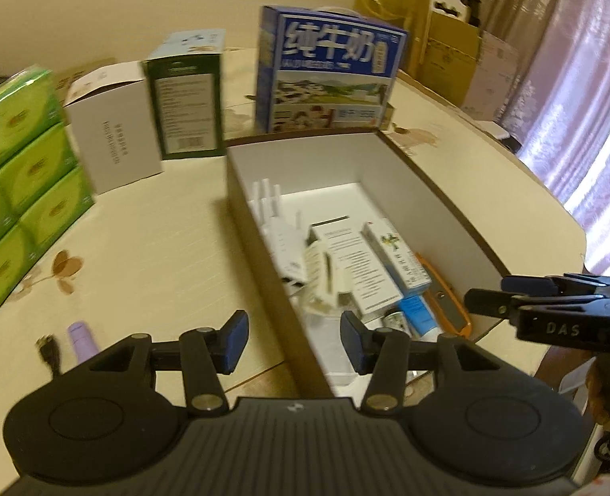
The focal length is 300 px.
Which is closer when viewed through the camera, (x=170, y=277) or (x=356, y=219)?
(x=170, y=277)

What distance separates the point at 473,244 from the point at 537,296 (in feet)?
0.469

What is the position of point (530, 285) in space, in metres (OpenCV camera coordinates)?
(0.185, 0.031, 0.191)

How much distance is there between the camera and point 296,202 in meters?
0.469

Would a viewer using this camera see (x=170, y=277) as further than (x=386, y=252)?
No

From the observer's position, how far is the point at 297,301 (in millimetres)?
327

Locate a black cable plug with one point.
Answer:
[48, 351]

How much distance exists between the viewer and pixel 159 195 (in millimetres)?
440

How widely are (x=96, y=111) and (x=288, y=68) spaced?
0.294 metres

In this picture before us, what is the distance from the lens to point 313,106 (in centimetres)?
44.6

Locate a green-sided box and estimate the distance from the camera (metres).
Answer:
(186,105), 0.429 metres

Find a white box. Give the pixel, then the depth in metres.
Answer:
(112, 125), 0.356 metres

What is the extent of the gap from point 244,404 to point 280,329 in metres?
0.237

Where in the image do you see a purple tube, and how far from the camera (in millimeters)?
(82, 338), 256 millimeters

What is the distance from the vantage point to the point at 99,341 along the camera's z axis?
28.0 centimetres

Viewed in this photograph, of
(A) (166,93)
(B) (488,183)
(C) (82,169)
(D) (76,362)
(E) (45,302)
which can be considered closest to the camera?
(D) (76,362)

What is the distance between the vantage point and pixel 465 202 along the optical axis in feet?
1.824

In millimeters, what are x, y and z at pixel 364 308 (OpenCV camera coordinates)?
(67, 67, 324)

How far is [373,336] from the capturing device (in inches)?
4.19

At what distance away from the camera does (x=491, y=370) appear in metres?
0.065

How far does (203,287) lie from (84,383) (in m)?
0.307
